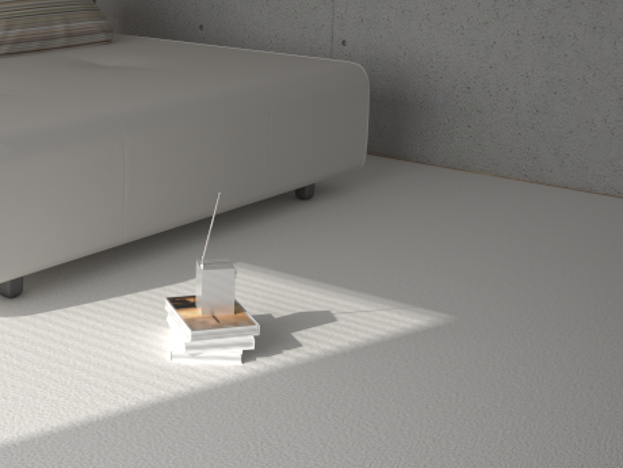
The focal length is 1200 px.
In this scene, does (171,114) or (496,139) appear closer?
(171,114)

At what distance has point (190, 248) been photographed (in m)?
4.08

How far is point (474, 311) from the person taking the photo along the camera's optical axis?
3.60 m

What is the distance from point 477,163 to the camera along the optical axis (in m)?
5.34

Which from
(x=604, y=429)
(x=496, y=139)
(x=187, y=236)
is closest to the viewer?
(x=604, y=429)

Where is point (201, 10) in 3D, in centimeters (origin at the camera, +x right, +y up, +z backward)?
(-56, 113, -603)

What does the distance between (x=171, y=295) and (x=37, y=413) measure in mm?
900

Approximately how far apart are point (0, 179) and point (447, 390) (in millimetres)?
1342

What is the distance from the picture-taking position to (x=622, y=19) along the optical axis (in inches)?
191

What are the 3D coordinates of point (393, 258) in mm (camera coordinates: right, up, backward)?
(272, -82, -4072)

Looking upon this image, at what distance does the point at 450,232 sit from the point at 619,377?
1332 millimetres

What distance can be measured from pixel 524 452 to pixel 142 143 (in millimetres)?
1635

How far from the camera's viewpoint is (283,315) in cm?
349

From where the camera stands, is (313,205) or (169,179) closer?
(169,179)

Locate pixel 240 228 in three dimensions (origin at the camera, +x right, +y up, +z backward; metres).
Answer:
(-0.26, 0.02, -4.35)

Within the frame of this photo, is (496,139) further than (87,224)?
Yes

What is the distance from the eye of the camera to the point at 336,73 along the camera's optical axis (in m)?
4.68

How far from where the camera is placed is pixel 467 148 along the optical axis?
17.6ft

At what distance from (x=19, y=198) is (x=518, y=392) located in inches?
57.6

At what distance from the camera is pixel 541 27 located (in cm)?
505

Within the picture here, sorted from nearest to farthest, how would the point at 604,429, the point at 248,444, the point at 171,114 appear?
the point at 248,444 < the point at 604,429 < the point at 171,114

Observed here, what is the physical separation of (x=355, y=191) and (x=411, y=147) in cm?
68

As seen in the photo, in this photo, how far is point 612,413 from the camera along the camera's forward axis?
2.95m
